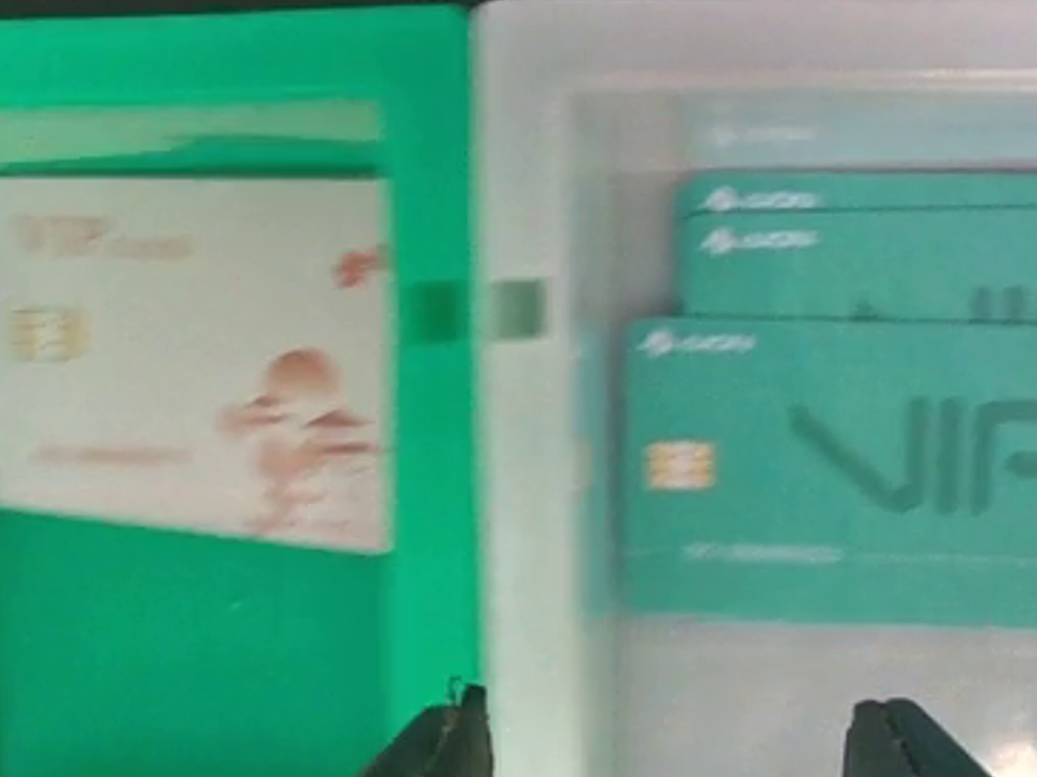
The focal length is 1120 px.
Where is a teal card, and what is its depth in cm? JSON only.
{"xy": [824, 473], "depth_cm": 19.8}
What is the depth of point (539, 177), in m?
0.130
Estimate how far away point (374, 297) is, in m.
0.193
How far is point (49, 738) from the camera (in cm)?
21.4
